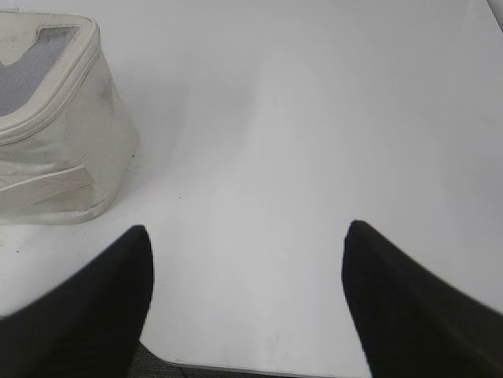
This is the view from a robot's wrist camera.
[request] Straight-line distance, gripper fingertips to the bag at (59, 142) in metres?
[reply] 0.237
